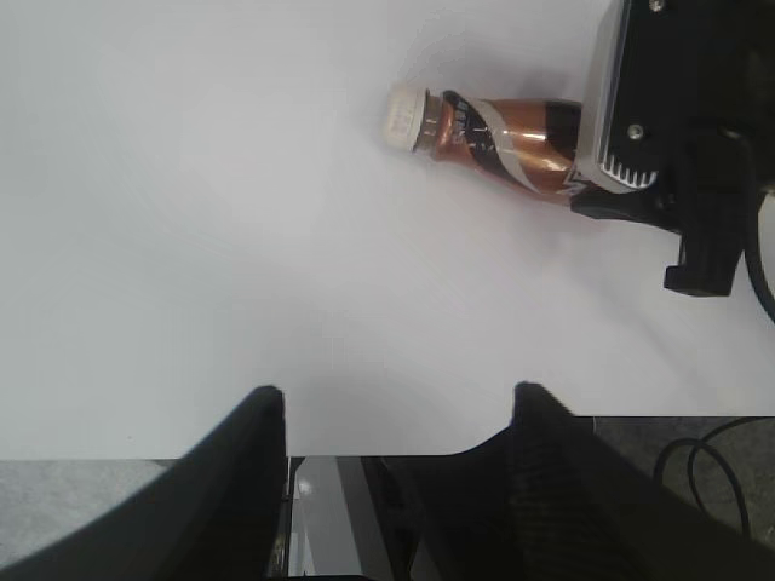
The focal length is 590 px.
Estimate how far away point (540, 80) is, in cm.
35.4
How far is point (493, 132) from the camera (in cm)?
30.5
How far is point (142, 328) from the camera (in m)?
0.33
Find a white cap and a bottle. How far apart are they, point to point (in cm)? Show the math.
White cap: at (402, 126), depth ≈ 30.6 cm
Bottle: at (515, 142), depth ≈ 30.5 cm
Gap in the image plane ≈ 5.8 cm
Depth gap = 30.6 - 30.5 = 0.1 cm
Total distance = √(gap in the image plane² + depth gap²) = √(5.8² + 0.1²) = 5.8 cm
